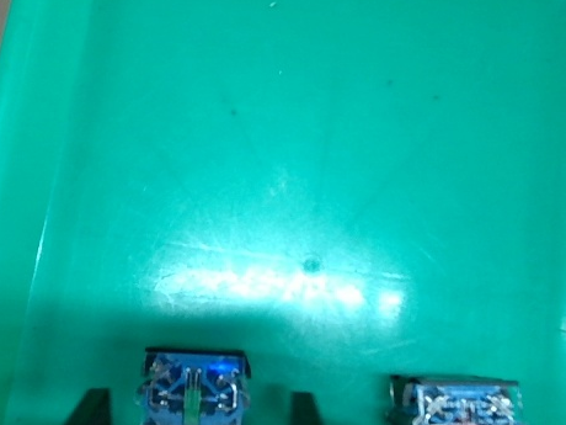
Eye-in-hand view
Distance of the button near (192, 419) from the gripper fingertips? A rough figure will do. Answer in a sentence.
The distance from the fingertips to the button near (192, 419) is 2 cm.
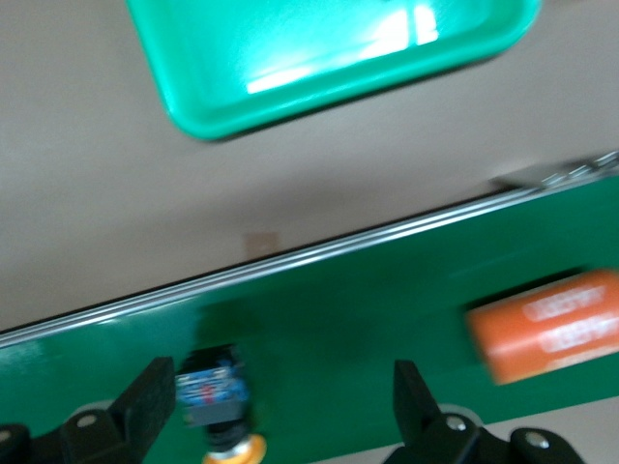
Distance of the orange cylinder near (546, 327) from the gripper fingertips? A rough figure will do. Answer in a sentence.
The distance from the fingertips to the orange cylinder near (546, 327) is 15 cm.
